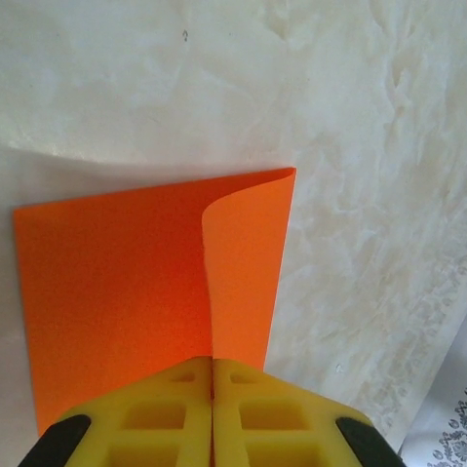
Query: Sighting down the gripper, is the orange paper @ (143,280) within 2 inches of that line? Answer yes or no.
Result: yes
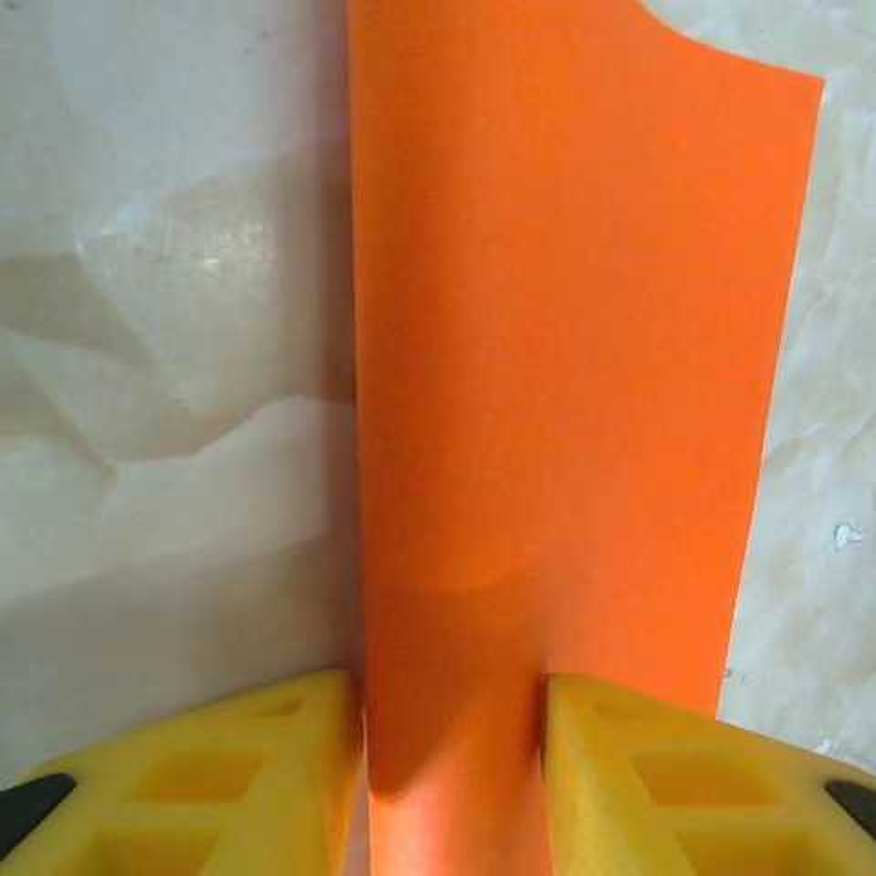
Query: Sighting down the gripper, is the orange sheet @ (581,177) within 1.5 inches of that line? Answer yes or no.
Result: no
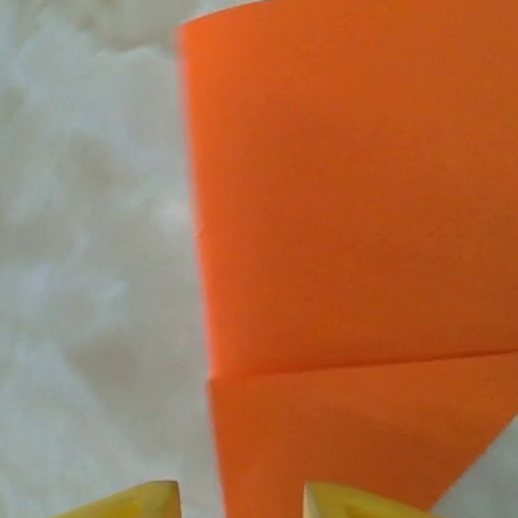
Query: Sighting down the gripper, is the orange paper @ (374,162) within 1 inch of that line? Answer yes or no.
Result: no
